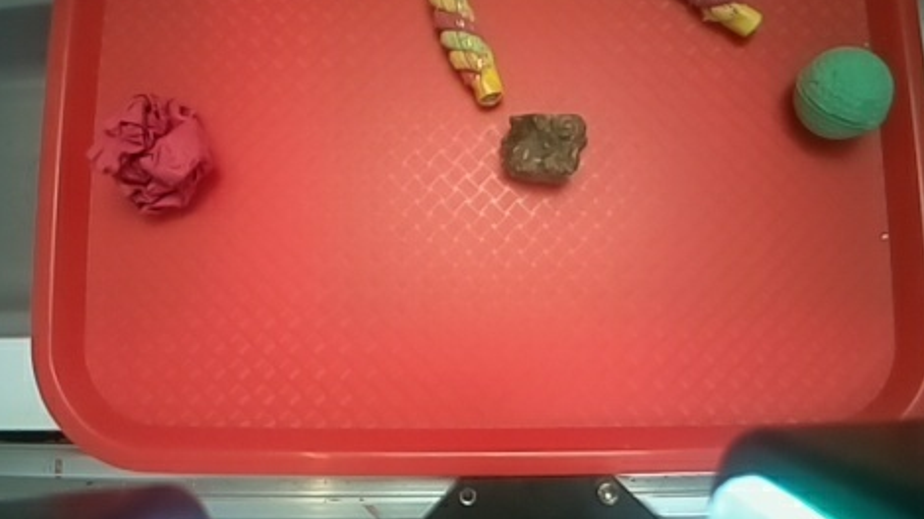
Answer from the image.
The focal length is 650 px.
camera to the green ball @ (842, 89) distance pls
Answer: 0.276 meters
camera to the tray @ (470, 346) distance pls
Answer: 0.297 meters
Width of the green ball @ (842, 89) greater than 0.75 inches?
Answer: yes
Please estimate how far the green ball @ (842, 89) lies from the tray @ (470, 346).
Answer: 0.200 meters
